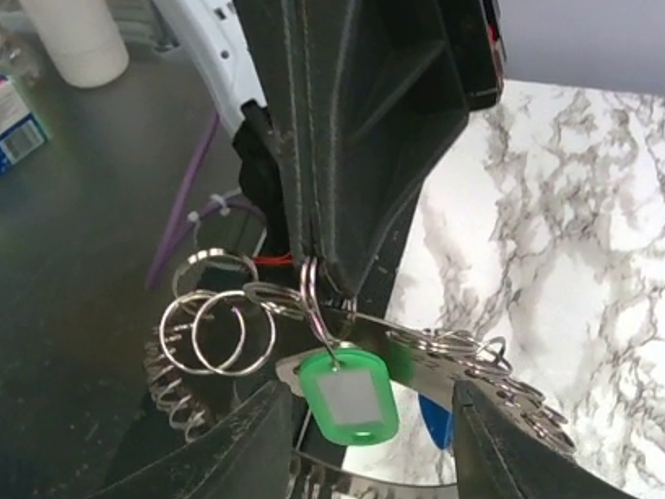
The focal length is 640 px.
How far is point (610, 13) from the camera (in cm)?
63.2
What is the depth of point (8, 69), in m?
0.651
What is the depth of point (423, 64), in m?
0.172
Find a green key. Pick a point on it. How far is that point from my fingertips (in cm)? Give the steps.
Where the fingertips would meet: at (369, 397), depth ~ 14.9 cm
Green key: at (350, 397), depth ~ 15.7 cm
Ahead = object depth - fingertip depth = 15.7 - 14.9 = 0.8 cm
Right of the fingertips ~ -0.5 cm
Down from the fingertips ~ 0.1 cm
Total distance = sqrt(ahead**2 + right**2 + down**2) = sqrt(0.8**2 + (-0.5)**2 + 0.1**2) = 0.9 cm
